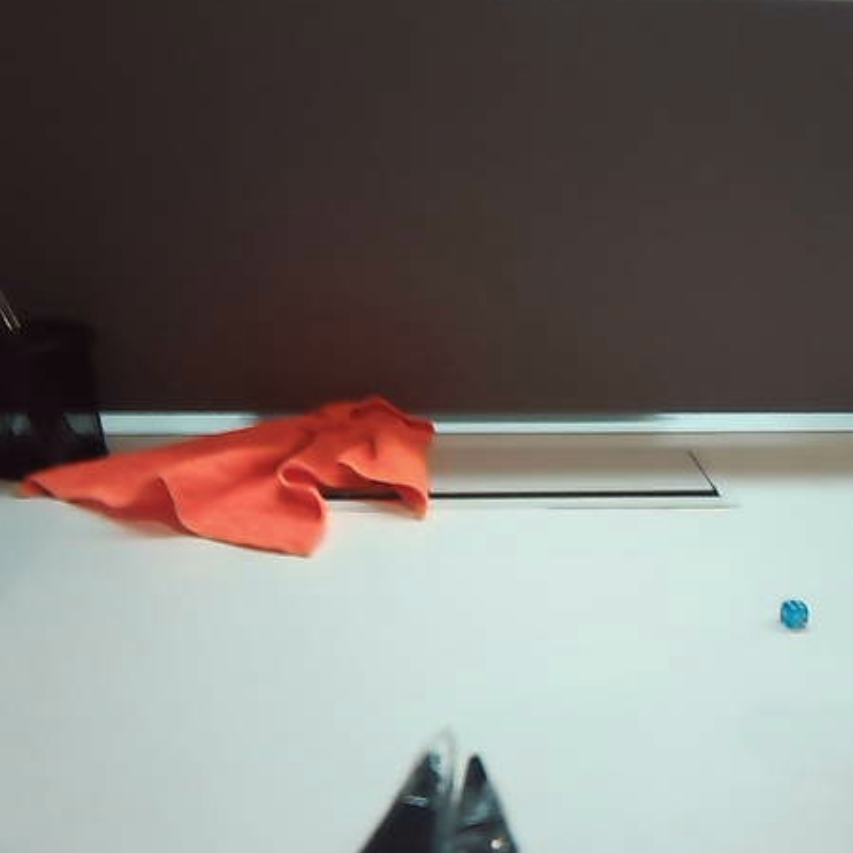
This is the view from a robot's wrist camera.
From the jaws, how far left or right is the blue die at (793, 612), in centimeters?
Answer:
14.7 centimeters to the right
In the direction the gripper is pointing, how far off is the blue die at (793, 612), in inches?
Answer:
11.9 inches
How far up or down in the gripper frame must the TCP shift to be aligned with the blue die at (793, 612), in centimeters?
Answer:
22.8 centimeters down
